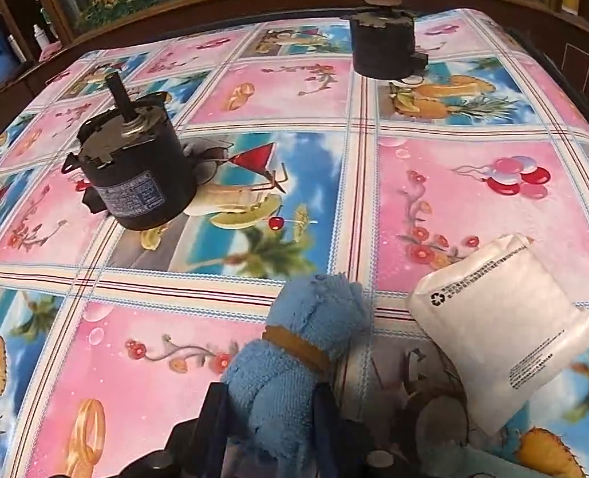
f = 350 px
Where in the image do you see the rolled blue towel, and how far from the camera (in centimeters)? Format: JSON
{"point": [297, 367], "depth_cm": 11.0}
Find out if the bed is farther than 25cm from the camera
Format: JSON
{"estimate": null}
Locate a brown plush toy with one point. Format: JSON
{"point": null}
